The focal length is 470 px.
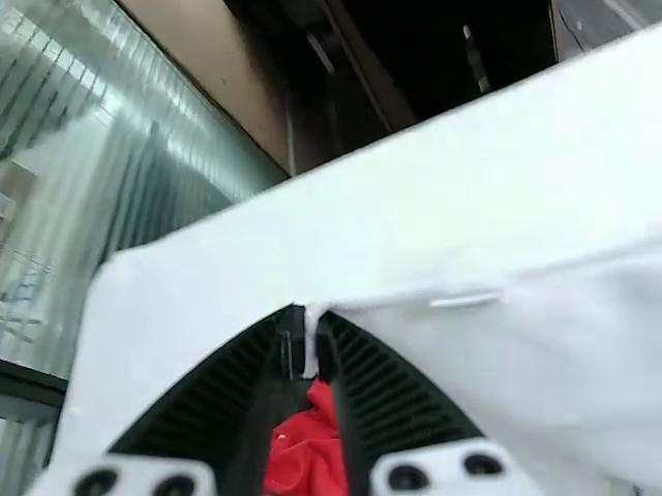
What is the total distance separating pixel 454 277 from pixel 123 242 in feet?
2.04

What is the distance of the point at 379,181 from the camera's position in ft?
1.63

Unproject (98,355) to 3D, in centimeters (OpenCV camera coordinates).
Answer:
(-27.6, 12.8, 55.7)

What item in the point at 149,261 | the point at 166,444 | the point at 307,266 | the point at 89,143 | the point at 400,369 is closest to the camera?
the point at 166,444

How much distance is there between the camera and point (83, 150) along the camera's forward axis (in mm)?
826

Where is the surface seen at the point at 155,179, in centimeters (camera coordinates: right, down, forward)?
(-36.2, -14.3, 96.8)

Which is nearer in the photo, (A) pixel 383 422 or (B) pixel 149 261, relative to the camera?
(A) pixel 383 422

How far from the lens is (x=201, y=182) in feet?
3.69

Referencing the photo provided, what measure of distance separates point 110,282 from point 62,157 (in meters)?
0.29

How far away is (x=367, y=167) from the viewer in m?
0.51

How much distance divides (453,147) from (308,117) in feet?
5.07

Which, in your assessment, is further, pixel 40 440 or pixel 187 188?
pixel 187 188

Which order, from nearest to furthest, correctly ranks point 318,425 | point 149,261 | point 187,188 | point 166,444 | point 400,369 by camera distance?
point 166,444
point 400,369
point 318,425
point 149,261
point 187,188

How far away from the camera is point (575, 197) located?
0.39 meters

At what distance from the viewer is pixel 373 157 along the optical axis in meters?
0.52

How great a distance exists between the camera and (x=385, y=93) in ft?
4.87

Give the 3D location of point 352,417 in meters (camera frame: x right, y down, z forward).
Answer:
(0.004, 0.032, 0.089)

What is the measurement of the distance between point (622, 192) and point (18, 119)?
81.4 cm

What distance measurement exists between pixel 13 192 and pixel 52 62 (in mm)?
311

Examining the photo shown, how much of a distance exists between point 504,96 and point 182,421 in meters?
0.48

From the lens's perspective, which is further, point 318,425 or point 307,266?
point 307,266

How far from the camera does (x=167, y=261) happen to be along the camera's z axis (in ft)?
1.93

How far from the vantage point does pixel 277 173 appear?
5.090ft
